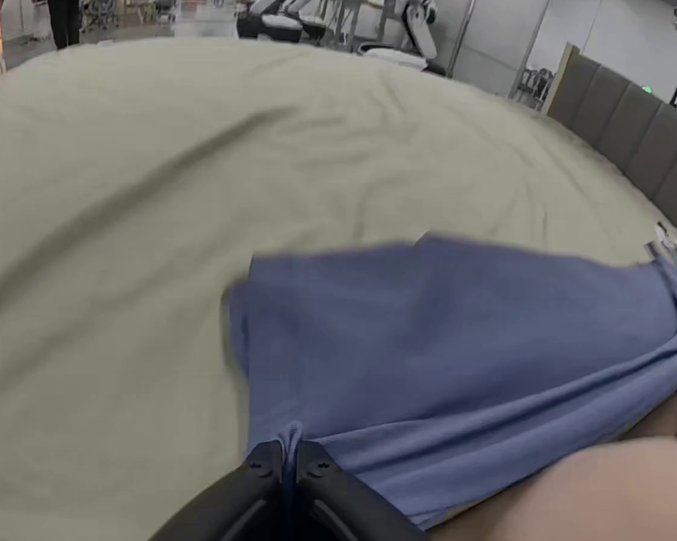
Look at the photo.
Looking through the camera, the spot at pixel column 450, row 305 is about 7.4 inches away.
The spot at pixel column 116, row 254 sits 6.6 inches from the camera.
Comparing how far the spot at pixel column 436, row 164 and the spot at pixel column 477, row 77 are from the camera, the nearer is the spot at pixel column 436, row 164.
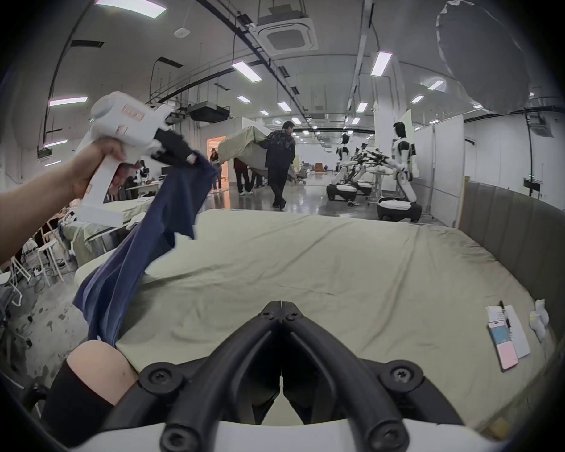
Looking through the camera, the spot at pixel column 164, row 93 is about 173.1 inches away.
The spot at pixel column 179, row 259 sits 23.4 inches from the camera.
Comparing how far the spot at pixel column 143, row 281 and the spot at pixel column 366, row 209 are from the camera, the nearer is the spot at pixel column 143, row 281.
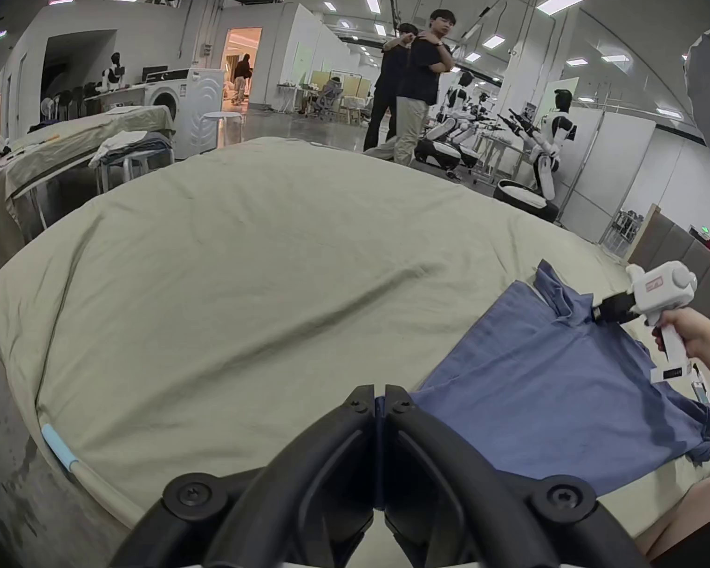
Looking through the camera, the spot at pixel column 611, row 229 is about 75.3 inches away.
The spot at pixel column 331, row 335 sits 10.5 inches from the camera.
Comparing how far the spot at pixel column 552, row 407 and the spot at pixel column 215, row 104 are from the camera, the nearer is the spot at pixel column 552, row 407.
